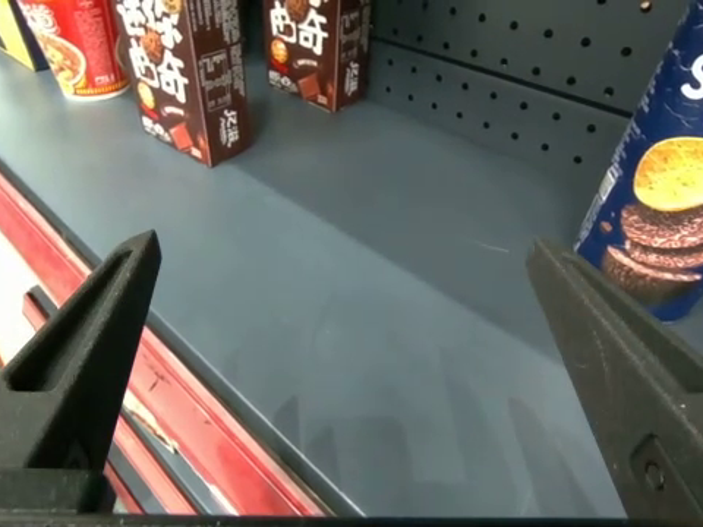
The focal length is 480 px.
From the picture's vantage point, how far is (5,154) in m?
0.338

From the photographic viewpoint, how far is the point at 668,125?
0.195 m

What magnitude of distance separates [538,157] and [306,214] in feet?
0.561

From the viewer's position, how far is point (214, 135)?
322 millimetres

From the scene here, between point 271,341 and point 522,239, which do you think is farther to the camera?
point 522,239

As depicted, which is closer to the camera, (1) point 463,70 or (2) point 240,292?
(2) point 240,292

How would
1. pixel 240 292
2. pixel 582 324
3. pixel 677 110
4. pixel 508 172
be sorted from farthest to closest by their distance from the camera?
pixel 508 172 → pixel 240 292 → pixel 677 110 → pixel 582 324

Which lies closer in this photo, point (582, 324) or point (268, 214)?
point (582, 324)

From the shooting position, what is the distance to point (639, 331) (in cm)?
9.5

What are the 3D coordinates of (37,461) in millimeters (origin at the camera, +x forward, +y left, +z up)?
(63, 44, -28)

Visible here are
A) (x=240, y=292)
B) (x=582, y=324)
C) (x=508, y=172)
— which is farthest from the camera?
(x=508, y=172)

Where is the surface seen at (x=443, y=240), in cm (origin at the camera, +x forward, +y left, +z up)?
(28.6, -5.3, 1.3)

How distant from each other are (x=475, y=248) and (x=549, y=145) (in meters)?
0.109

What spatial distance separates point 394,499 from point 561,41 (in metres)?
0.280

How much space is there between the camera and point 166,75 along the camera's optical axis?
309 millimetres

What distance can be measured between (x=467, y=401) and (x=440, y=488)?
0.041 m

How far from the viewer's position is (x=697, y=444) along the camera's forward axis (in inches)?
2.89

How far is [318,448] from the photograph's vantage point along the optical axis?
0.188 meters

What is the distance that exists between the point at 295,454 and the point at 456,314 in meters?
0.107

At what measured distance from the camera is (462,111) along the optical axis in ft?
1.216

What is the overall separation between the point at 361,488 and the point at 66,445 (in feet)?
0.424

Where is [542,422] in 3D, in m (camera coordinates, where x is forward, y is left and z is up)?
(0.205, -0.079, -0.066)

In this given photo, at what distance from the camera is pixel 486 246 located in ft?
0.933
